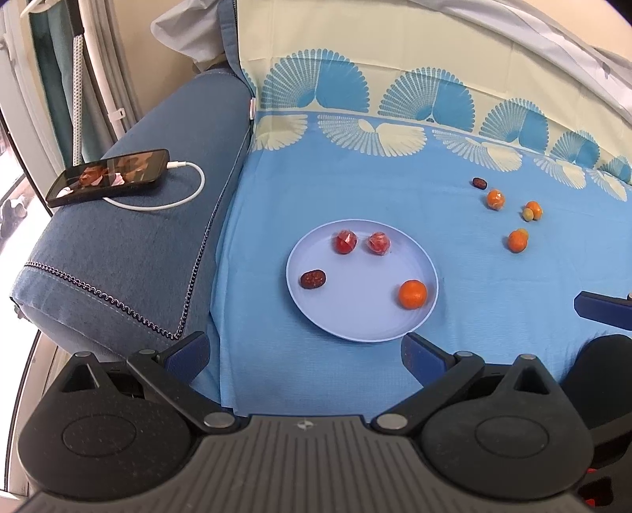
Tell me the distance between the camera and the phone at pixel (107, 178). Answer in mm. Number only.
272

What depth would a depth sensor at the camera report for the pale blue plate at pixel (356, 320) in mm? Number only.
352

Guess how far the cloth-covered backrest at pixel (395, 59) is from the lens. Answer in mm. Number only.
565

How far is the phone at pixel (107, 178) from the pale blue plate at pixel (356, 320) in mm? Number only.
346

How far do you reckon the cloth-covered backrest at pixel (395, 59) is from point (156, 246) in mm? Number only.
670

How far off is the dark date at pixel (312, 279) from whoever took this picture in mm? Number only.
373

